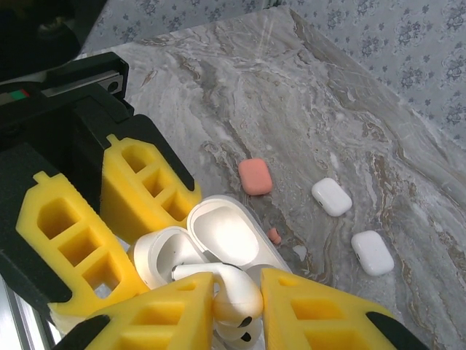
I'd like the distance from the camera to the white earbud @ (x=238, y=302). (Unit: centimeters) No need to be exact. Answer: 8 centimeters from the camera.
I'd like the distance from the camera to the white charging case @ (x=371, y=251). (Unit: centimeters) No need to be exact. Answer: 38 centimeters from the camera.
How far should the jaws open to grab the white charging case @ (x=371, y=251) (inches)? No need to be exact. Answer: My estimate is 2 inches.
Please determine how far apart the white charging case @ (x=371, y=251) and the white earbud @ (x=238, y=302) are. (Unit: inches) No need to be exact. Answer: Best guess: 14 inches.
